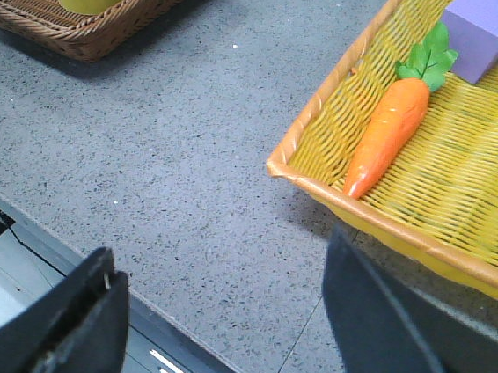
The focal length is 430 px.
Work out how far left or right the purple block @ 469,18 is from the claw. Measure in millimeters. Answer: right 224 mm
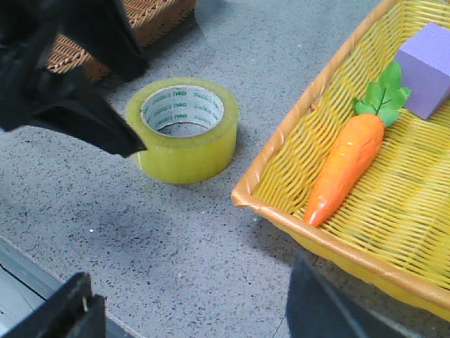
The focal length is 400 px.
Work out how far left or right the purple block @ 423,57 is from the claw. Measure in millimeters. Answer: right 224 mm
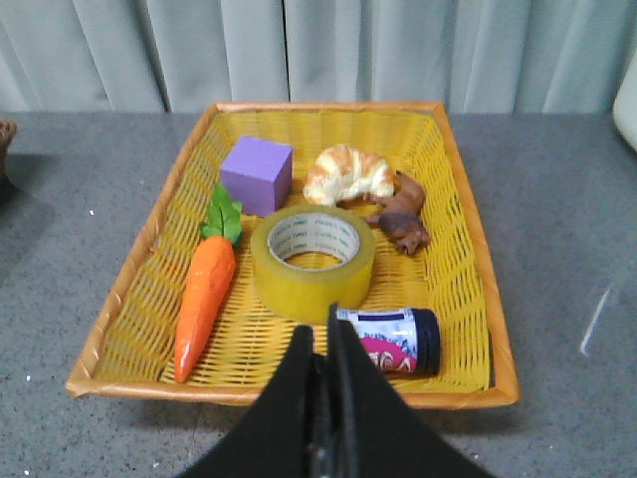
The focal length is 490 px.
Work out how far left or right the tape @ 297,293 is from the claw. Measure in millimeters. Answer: left 20 mm
